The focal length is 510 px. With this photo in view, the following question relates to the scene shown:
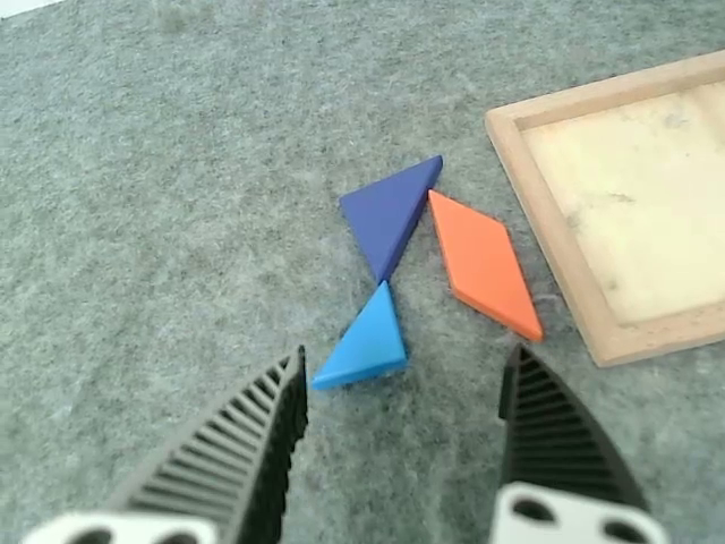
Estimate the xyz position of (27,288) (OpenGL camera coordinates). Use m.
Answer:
(-0.150, -0.007, -0.232)

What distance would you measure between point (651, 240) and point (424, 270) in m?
0.084

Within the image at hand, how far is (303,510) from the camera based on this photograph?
6.57 inches

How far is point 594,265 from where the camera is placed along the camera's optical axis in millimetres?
190

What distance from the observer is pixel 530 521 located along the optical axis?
0.251 ft

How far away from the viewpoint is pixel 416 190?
21.3cm

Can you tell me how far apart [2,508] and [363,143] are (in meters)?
0.204

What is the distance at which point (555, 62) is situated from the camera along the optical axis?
243mm

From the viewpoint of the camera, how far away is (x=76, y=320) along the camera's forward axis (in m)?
0.218

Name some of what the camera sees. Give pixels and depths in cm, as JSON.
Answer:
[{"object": "purple triangle", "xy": [391, 210], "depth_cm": 21.1}, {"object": "orange parallelogram", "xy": [486, 263], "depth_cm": 19.1}, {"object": "blue triangle", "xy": [369, 346], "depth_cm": 18.0}]

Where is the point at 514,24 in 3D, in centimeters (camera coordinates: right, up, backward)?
(7.8, 12.7, -26.2)

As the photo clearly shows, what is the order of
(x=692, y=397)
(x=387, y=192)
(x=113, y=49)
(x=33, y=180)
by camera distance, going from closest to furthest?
(x=692, y=397) → (x=387, y=192) → (x=33, y=180) → (x=113, y=49)

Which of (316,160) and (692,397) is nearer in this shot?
(692,397)

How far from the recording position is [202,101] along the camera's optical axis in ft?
0.904

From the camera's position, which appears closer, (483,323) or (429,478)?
(429,478)

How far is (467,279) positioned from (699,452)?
0.089m

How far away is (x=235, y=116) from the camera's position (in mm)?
265

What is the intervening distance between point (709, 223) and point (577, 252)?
0.050 meters
